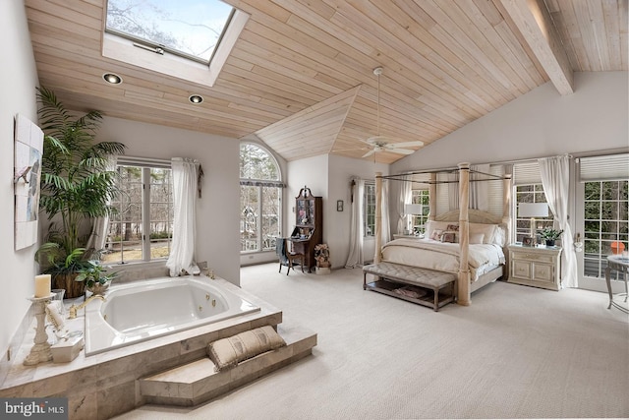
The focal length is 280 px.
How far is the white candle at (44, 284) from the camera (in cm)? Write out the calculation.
Opposite edges: (42, 274), (42, 298)
Actual size ≈ 16.1 cm
Size in pixels = 298 − 274 = 24 px
Distance from the camera = focal length × actual size ÷ size in pixels = 280 × 16.1 ÷ 24 = 187.8 cm
